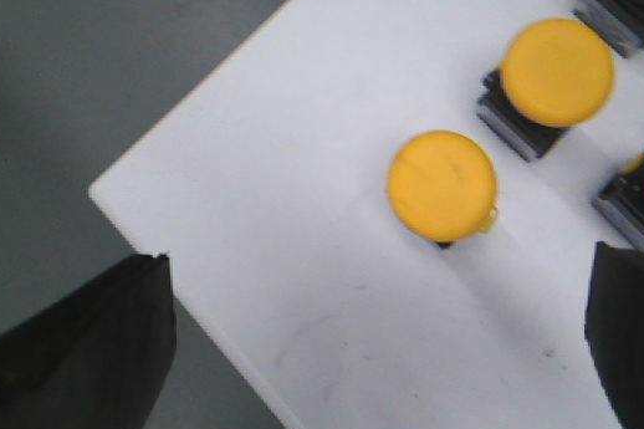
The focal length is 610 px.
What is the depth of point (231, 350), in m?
0.276
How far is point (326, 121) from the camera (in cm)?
29.1
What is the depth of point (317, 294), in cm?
27.7
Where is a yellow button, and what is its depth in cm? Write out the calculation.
Position in the image: (557, 67)
Opposite edges: (519, 34), (596, 111)
Span in pixels = √((596 − 519)² + (111 − 34)²) = 109 px
True span ≈ 3.7 cm
Depth = focal length × true span ÷ span in pixels = 610 × 3.7 ÷ 109 = 20.7 cm
